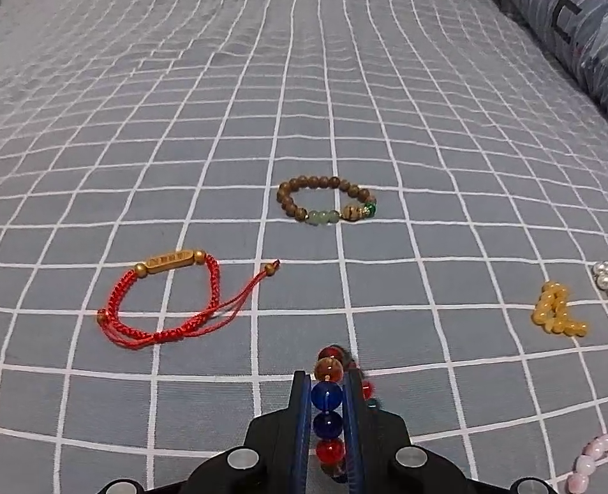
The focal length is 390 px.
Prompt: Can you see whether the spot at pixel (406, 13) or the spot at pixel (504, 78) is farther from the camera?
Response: the spot at pixel (406, 13)

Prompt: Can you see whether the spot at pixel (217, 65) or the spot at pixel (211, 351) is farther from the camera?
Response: the spot at pixel (217, 65)

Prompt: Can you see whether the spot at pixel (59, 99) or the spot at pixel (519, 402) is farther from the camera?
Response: the spot at pixel (59, 99)

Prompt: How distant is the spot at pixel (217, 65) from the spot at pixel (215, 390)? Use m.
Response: approximately 0.416 metres

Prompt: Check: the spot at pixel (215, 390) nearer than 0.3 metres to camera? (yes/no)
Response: yes

